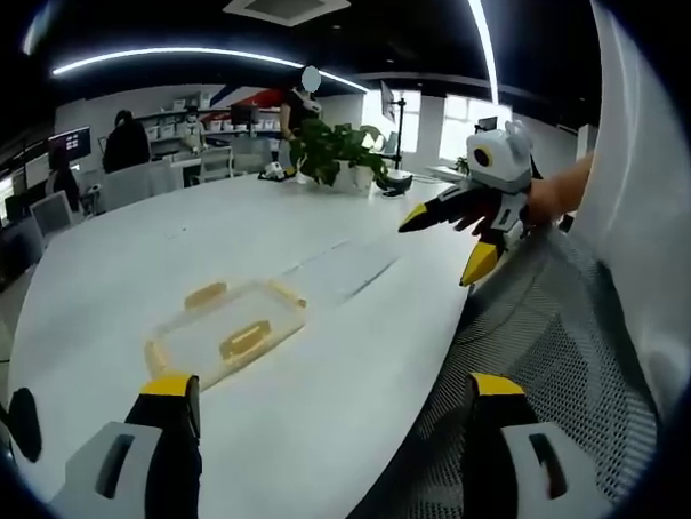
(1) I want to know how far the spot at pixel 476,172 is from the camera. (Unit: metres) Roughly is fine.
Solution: Its depth is about 0.26 metres.
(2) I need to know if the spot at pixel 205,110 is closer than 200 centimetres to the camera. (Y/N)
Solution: N
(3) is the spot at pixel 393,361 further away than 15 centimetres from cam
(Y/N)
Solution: Y
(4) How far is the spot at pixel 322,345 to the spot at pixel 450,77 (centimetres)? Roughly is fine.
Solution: Close to 598 centimetres.
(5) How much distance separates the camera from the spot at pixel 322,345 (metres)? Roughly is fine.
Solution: The depth is 0.25 metres.
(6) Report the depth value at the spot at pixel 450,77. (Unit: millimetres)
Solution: Around 3855 millimetres.
